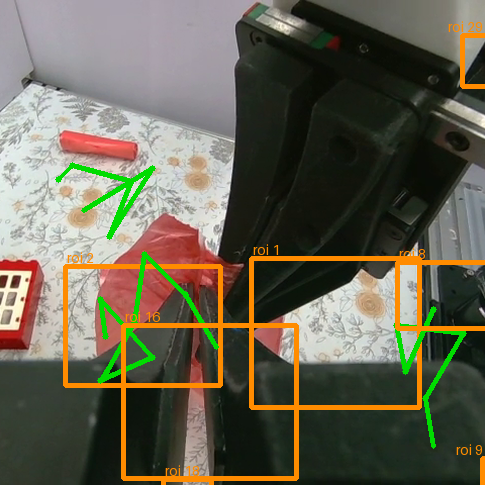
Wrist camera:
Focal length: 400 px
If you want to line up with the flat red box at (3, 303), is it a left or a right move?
left
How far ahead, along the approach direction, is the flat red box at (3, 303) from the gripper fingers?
143 millimetres
